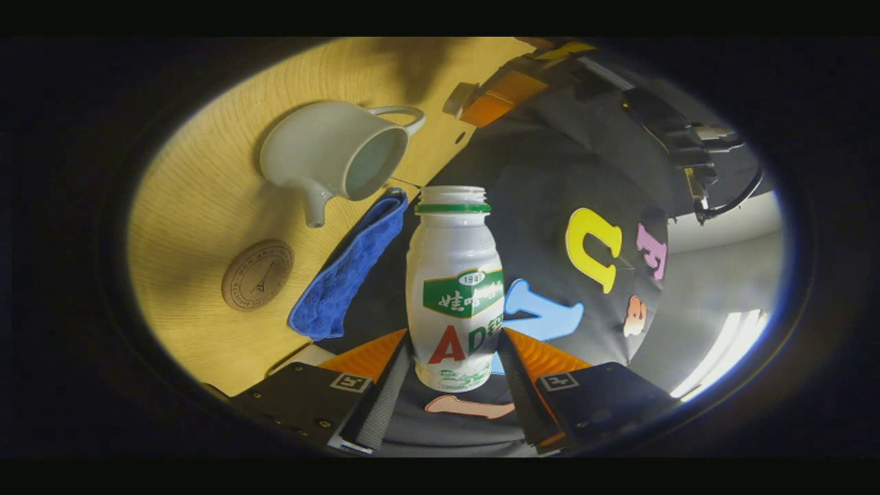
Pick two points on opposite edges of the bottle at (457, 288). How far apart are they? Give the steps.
Physical size ≈ 5.4 cm
Edges: (405, 291), (502, 286)
Size in pixels = √((502 − 405)² + (291 − 286)²) = 97 px
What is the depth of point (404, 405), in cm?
43.2
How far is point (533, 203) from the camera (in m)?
0.52
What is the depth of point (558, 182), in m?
0.50
